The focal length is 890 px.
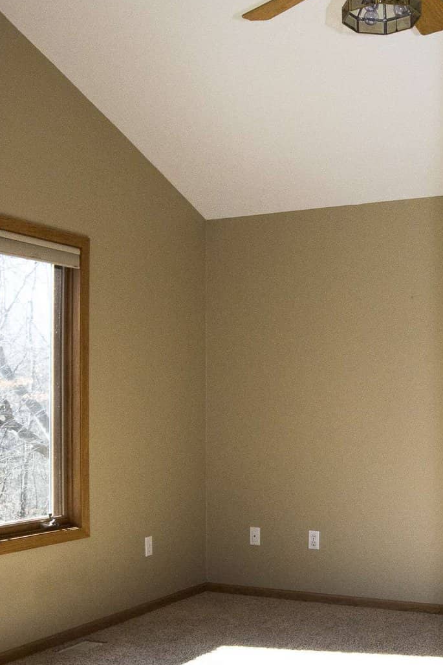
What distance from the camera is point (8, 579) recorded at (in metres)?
3.88

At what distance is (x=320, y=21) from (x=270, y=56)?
347mm

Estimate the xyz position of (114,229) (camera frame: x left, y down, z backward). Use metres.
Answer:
(0.56, -0.54, -4.72)

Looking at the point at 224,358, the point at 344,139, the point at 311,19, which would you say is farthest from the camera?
the point at 224,358

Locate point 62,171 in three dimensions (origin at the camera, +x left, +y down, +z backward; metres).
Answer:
(0.77, -0.78, -4.34)

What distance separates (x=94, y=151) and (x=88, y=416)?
4.41 feet

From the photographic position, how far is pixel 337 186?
506 cm

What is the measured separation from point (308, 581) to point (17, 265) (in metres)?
2.50

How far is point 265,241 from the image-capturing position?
17.8 feet

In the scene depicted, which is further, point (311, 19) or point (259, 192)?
point (259, 192)

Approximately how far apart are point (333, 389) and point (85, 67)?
2228mm

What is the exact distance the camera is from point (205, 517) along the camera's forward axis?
5464 mm

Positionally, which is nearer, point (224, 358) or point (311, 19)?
point (311, 19)

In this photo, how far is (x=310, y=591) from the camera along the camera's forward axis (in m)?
5.13

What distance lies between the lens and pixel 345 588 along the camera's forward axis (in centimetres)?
503

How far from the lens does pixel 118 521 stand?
463 cm

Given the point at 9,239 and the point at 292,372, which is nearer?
the point at 9,239

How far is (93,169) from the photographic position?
457 centimetres

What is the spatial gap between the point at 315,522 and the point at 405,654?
1.24 metres

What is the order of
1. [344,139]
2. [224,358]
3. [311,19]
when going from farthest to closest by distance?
[224,358], [344,139], [311,19]

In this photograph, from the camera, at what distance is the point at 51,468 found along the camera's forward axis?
431 centimetres

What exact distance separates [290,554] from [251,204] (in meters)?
2.10

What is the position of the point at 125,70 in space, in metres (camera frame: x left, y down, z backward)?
(0.46, -1.25, -4.34)
